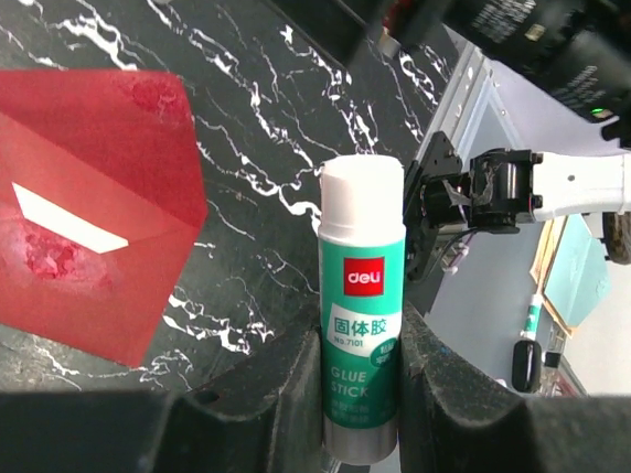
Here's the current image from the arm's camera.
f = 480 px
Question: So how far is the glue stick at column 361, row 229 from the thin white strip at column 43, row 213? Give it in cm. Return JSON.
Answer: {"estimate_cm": 27.5}

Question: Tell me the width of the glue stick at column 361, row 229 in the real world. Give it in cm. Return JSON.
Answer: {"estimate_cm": 1.8}

